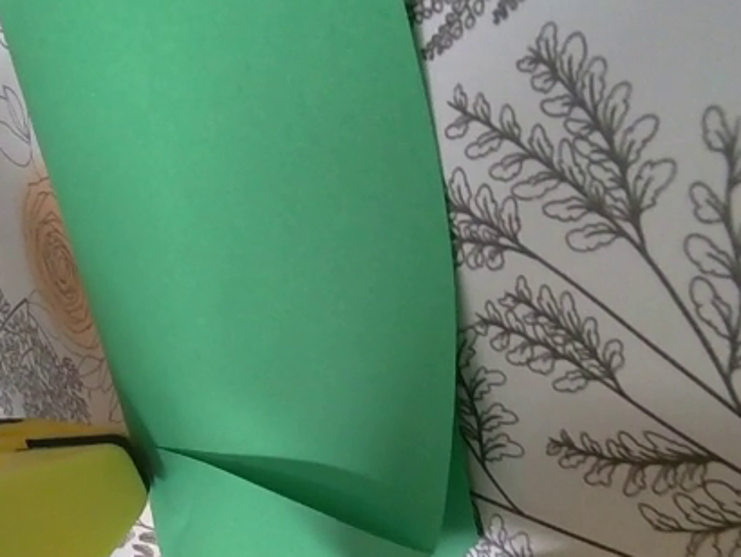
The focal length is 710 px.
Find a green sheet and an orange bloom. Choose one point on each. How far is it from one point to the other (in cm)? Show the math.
Green sheet: at (221, 78), depth ≈ 9.7 cm
Orange bloom: at (44, 237), depth ≈ 16.0 cm
Gap across the image ≈ 5.2 cm
Depth gap = 16.0 - 9.7 = 6.3 cm
Total distance = √(gap across the image² + depth gap²) = √(5.2² + 6.3²) = 8.2 cm
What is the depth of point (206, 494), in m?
0.131
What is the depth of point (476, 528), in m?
0.091
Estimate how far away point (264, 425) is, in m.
0.112
